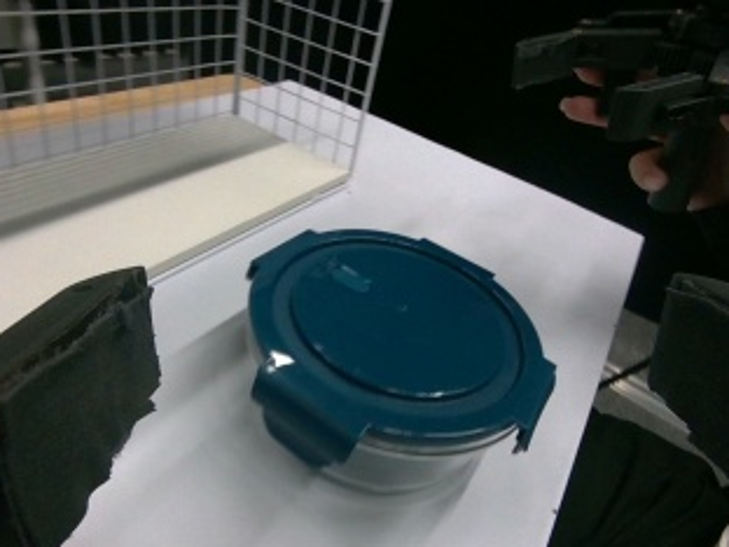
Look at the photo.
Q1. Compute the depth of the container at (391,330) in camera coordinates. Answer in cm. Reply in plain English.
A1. Looks like 23.6 cm.

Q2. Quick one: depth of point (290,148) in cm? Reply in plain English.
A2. Roughly 50.3 cm from the viewpoint.

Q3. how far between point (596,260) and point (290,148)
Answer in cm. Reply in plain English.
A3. Looks like 31.7 cm.

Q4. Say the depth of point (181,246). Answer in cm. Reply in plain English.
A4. Its depth is about 34.2 cm.

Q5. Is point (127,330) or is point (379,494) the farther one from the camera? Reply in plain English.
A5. Point (379,494) is more distant.

